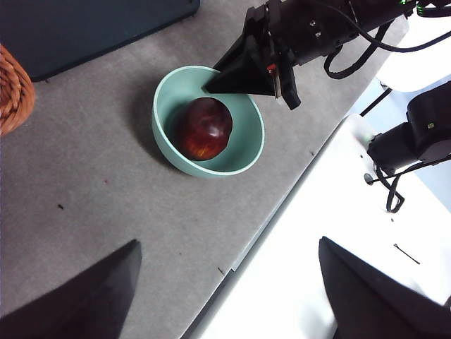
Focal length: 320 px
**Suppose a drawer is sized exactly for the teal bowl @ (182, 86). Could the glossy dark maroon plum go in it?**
yes

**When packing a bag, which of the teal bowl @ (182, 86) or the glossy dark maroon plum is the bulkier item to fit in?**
the teal bowl

